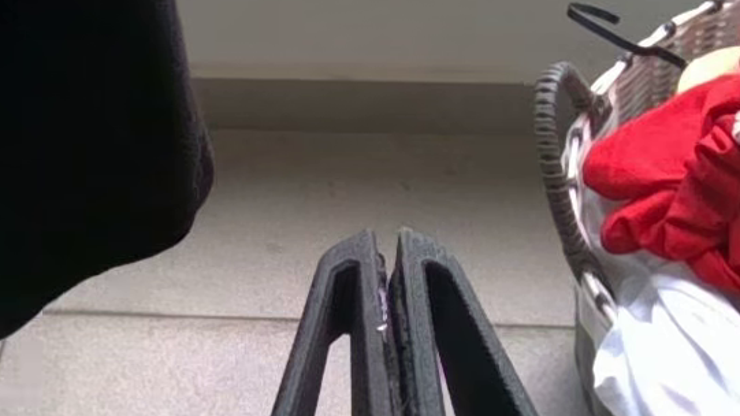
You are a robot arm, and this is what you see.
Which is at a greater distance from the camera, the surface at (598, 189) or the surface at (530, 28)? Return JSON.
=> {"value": "surface at (530, 28)"}
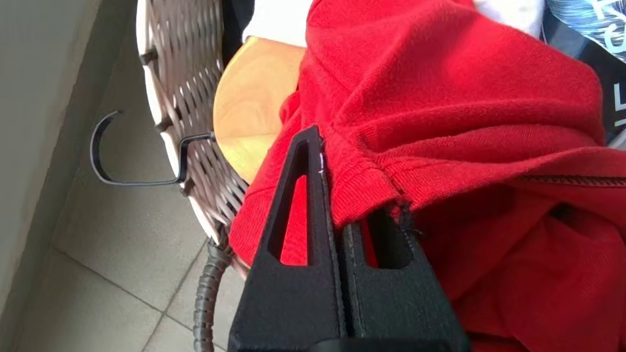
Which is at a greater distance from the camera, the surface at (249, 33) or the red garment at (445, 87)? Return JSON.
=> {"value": "surface at (249, 33)"}
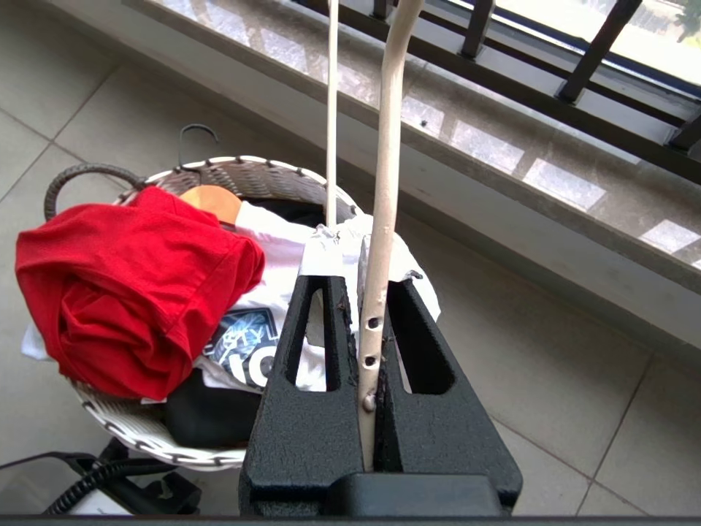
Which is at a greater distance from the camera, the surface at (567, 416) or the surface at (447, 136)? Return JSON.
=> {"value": "surface at (567, 416)"}
